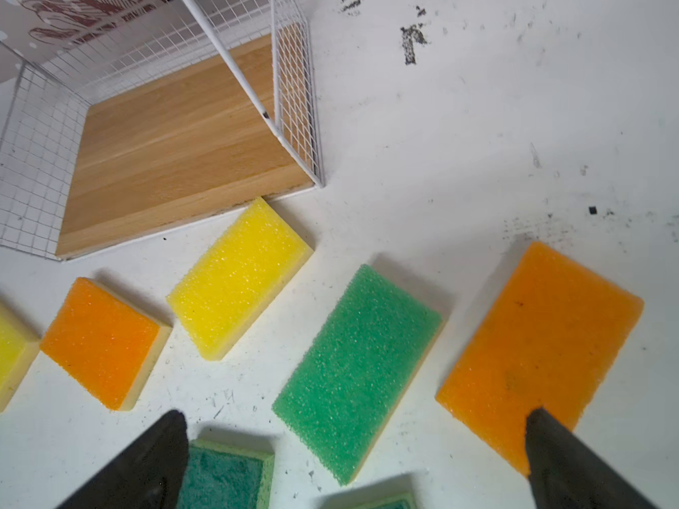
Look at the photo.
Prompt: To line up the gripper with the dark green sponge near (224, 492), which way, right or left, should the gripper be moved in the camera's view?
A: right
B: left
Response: B

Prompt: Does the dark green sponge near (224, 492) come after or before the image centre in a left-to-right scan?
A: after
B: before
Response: B

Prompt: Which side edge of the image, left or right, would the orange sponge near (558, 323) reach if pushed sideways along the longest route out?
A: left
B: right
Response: A

